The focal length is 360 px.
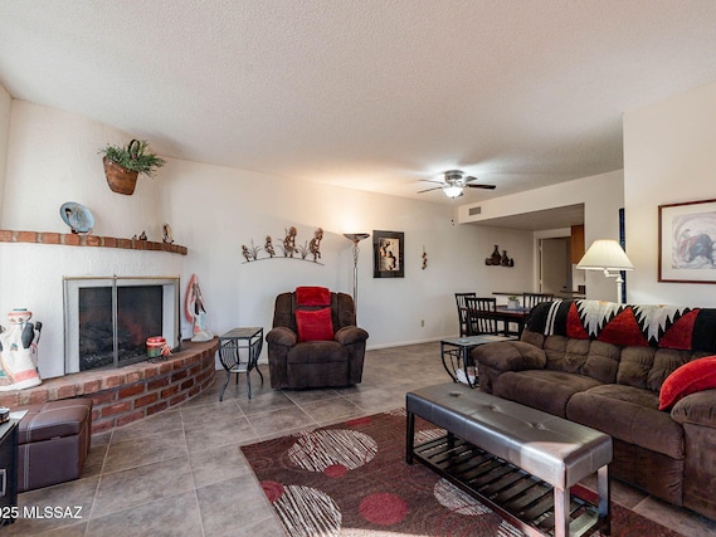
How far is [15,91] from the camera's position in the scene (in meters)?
2.77

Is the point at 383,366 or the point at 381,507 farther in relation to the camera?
the point at 383,366

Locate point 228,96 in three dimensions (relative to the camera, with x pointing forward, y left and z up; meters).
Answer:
(2.78, 0.97, 1.29)

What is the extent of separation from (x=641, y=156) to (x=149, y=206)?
456 cm

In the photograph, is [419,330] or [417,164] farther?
[419,330]

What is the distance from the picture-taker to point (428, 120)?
312cm

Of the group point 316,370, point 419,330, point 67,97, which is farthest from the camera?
point 419,330

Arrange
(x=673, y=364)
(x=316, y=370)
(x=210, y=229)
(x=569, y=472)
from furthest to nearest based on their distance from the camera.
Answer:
(x=210, y=229)
(x=316, y=370)
(x=673, y=364)
(x=569, y=472)

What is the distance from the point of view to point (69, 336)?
289 centimetres

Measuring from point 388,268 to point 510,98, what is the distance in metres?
3.50

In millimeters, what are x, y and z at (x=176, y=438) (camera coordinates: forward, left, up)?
(2694, 1304, -1230)

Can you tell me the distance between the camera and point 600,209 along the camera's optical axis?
180 inches

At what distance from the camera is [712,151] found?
97.1 inches

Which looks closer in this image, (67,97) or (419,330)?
(67,97)

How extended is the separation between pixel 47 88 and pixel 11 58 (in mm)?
363

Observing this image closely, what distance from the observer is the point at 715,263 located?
244 cm

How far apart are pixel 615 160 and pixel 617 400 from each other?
3.22 meters

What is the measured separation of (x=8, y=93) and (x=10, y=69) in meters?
0.40

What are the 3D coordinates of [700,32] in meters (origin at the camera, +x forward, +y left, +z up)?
(1.93, -1.91, 1.32)

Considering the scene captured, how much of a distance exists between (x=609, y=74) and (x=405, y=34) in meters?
1.48

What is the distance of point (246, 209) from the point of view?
15.6ft

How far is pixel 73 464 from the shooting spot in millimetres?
2152

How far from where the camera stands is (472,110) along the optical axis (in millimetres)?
2915
